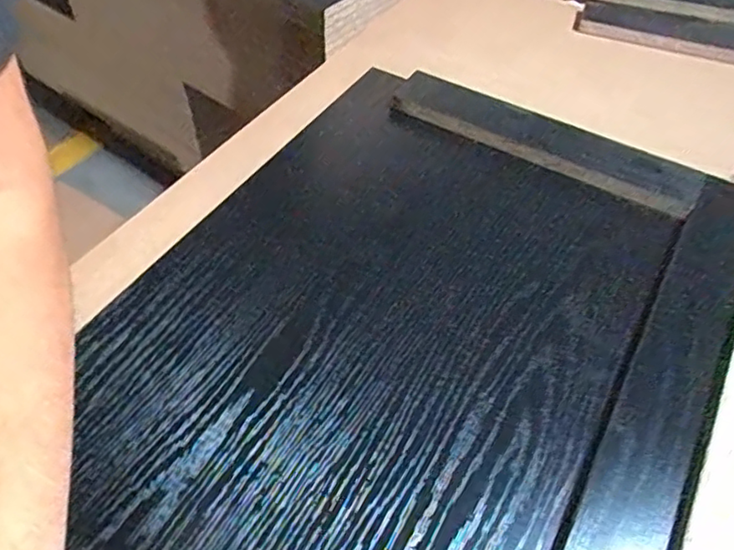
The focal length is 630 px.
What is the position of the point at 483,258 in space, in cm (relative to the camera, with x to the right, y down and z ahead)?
(9.3, -1.3, 50.8)

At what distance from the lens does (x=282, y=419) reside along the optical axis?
0.415 metres

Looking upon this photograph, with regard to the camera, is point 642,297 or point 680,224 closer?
point 642,297

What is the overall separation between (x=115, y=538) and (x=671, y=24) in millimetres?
700

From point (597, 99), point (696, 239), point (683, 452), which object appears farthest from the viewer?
point (597, 99)

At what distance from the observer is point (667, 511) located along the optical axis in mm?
356

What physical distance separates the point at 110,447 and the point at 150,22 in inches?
46.21

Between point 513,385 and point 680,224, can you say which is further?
point 680,224

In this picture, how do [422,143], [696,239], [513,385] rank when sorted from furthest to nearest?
[422,143] → [696,239] → [513,385]

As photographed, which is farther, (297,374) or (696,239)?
(696,239)

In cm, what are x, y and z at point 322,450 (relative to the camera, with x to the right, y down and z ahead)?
(-2.8, 11.1, 40.1)

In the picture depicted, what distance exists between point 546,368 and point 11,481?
0.328 meters

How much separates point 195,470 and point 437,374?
17.0cm

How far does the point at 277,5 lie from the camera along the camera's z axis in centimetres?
113.0

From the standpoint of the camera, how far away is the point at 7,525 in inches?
9.65

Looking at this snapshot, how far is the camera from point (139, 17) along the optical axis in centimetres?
134.2

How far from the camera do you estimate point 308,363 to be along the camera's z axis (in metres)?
0.452

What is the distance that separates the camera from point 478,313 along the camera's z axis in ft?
1.552

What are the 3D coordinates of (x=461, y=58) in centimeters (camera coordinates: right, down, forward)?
(14.6, -33.2, 97.3)

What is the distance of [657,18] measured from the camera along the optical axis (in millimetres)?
678

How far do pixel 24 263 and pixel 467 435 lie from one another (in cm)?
27.9

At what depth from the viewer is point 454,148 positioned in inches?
24.01

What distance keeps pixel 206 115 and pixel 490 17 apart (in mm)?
790
